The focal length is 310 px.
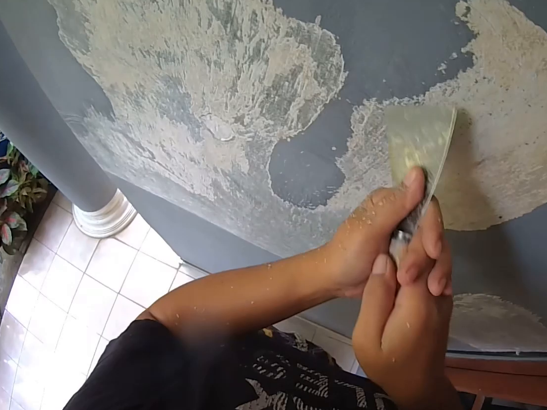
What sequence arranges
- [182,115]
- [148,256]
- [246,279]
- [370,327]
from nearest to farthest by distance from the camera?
[370,327] < [246,279] < [182,115] < [148,256]

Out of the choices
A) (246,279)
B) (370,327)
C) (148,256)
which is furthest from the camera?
(148,256)

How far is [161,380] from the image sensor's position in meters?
0.21

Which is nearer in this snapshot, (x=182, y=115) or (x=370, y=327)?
(x=370, y=327)

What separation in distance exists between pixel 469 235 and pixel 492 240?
28mm

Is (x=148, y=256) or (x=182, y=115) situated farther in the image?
(x=148, y=256)

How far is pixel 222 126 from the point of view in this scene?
0.34m

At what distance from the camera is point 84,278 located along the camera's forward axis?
1.60 metres

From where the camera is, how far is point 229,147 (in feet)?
1.22

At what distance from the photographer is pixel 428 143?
0.18 meters

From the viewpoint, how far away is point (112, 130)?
47.0 cm

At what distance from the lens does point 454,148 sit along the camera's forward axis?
0.21m

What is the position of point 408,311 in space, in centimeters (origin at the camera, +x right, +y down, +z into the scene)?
(8.7, 6.7, 17.4)

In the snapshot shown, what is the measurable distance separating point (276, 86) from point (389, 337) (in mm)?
214

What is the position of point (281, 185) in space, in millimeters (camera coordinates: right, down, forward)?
(10, -26, 404)

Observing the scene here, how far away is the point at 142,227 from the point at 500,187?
6.089 feet

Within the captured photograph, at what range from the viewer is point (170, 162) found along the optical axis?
48.7 centimetres

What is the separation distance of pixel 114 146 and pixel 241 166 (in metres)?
0.31

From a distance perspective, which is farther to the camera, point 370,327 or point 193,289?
point 193,289

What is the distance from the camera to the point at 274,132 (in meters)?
0.31

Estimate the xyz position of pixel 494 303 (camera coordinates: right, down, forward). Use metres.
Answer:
(0.361, 0.150, 0.382)

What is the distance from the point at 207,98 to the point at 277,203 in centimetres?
20.4

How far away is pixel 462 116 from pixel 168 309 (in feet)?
1.07
